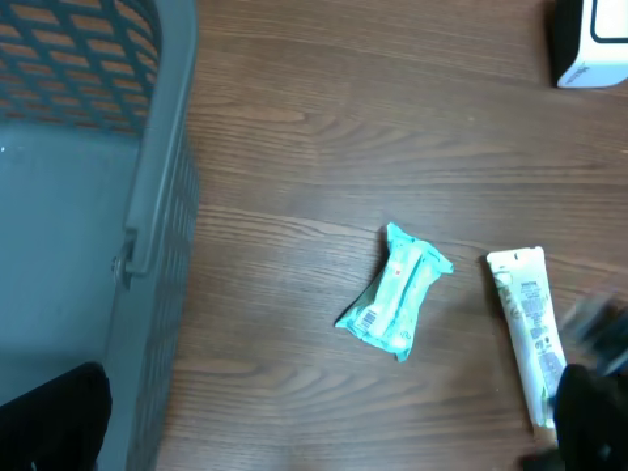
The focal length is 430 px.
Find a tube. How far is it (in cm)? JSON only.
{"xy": [527, 326], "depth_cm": 45.5}
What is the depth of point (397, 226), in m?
0.48
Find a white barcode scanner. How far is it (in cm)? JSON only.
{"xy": [601, 37], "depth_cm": 46.8}
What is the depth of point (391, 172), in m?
0.49
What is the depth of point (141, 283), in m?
0.21
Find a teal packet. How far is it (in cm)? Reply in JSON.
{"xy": [394, 291], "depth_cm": 44.4}
